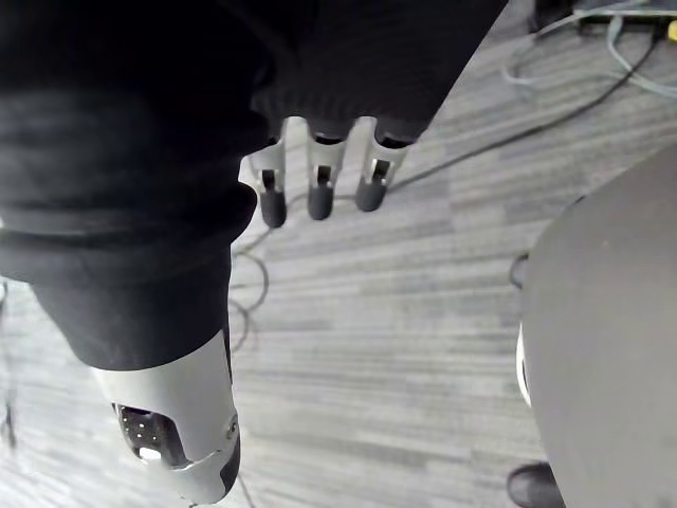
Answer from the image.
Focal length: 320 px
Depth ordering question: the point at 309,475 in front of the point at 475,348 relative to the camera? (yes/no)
No.

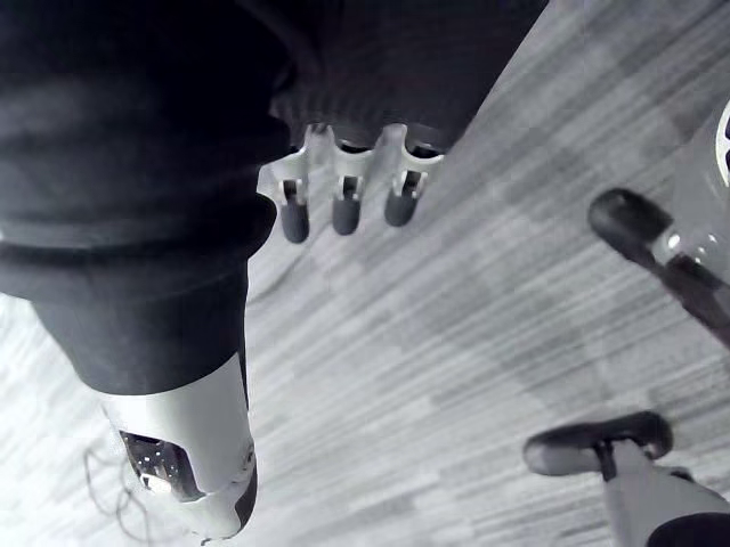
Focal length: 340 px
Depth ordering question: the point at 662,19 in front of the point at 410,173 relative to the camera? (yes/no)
No.

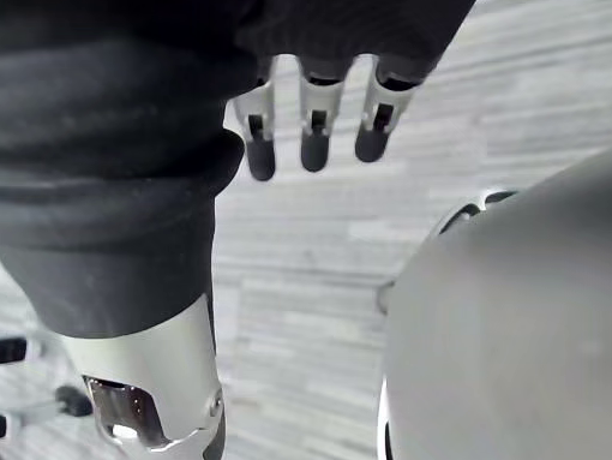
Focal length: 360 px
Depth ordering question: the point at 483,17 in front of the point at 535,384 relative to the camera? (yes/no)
No.

